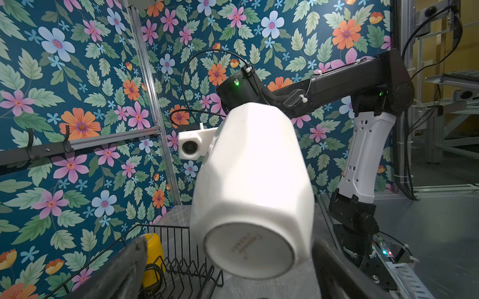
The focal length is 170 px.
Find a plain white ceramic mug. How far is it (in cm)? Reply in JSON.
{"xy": [253, 208], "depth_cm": 7.4}
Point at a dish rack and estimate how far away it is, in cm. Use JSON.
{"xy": [187, 276], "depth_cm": 46.2}
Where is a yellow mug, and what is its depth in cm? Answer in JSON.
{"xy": [155, 249], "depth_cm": 43.5}
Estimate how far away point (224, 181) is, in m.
0.083
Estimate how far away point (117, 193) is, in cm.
65.8
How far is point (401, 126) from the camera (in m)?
0.574
